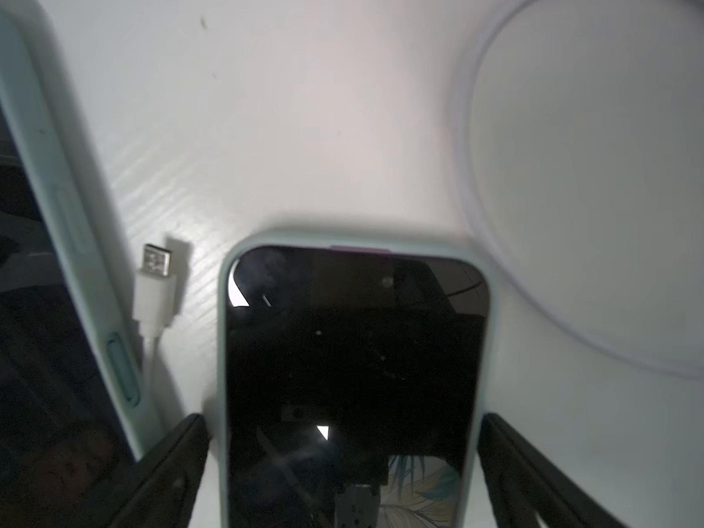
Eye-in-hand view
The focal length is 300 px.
pixel [552, 261] observed depth ... 9.0cm.
pixel [17, 121] distance to camera ... 6.7cm.
true distance pixel [567, 306] to pixel [301, 416] ... 8.5cm.
pixel [672, 490] z-depth ... 10.5cm.
pixel [4, 460] depth (from camera) ... 8.6cm.
Euclidean distance pixel [4, 460] to pixel [552, 261] ... 17.3cm.
range to pixel [567, 306] ... 9.2cm.
